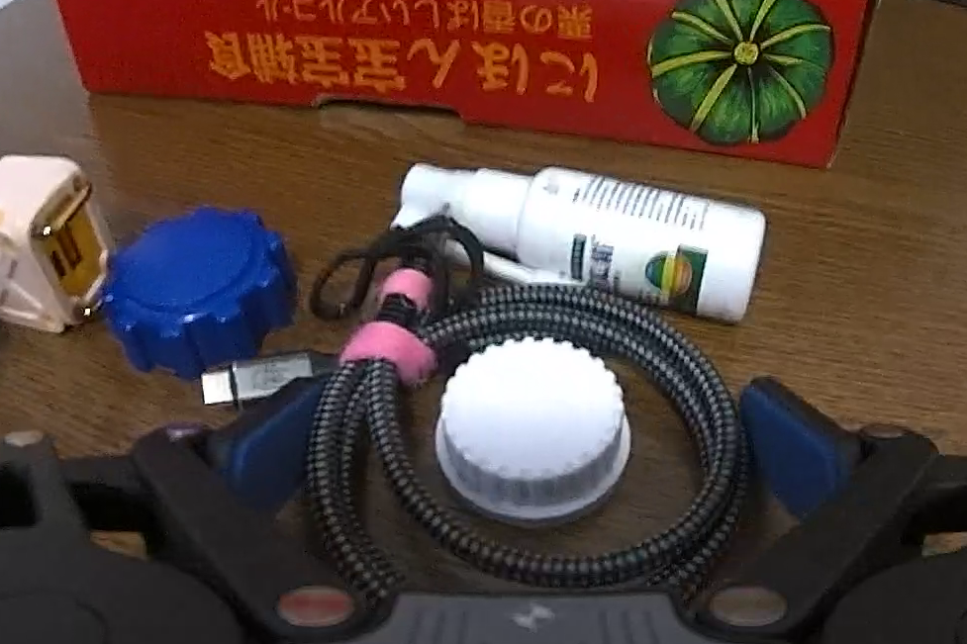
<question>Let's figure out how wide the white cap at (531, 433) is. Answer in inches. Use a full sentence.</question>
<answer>Edge to edge, the white cap at (531, 433) spans 1.5 inches.</answer>
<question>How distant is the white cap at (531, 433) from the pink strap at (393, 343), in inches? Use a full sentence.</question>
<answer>The actual distance between the pink strap at (393, 343) and the white cap at (531, 433) is close to 1.3 inches.</answer>
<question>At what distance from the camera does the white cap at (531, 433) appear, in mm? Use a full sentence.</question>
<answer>Seen from the camera, the white cap at (531, 433) lies at a depth of 142 millimetres.</answer>
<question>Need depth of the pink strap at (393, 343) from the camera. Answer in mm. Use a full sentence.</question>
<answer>The estimated depth of the pink strap at (393, 343) from the camera is 145 millimetres.</answer>
